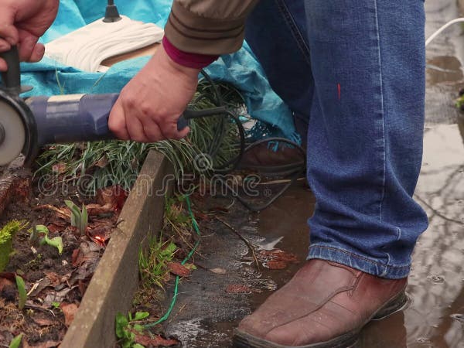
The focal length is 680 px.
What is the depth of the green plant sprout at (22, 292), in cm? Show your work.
Endpoints: (18, 275), (22, 308)
Physical span ≈ 9.6 cm
Span in the image = √((22 - 18)² + (308 - 275)²) = 33 px
Depth = focal length × physical span / span in the image = 680 × 9.6 / 33 = 197.8 cm
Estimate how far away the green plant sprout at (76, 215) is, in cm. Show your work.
Endpoints: (71, 200), (81, 235)
Physical span ≈ 12.2 cm
Span in the image = √((81 - 71)² + (235 - 200)²) = 36 px
Depth = focal length × physical span / span in the image = 680 × 12.2 / 36 = 230.4 cm
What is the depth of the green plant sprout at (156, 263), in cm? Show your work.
Endpoints: (160, 238), (160, 288)
Physical span ≈ 17.6 cm
Span in the image = 288 - 238 = 50 px
Depth = focal length × physical span / span in the image = 680 × 17.6 / 50 = 239.4 cm
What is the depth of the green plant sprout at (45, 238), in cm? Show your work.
Endpoints: (30, 232), (63, 244)
Physical span ≈ 11.5 cm
Span in the image = √((63 - 30)² + (244 - 232)²) = 35 px
Depth = focal length × physical span / span in the image = 680 × 11.5 / 35 = 223.4 cm
